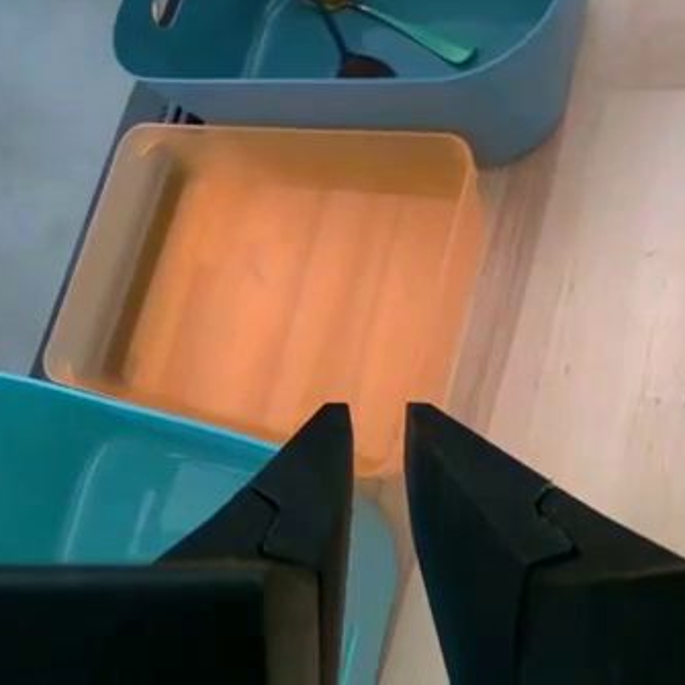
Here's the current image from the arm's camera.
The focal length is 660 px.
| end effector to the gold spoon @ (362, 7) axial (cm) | 43.6 |
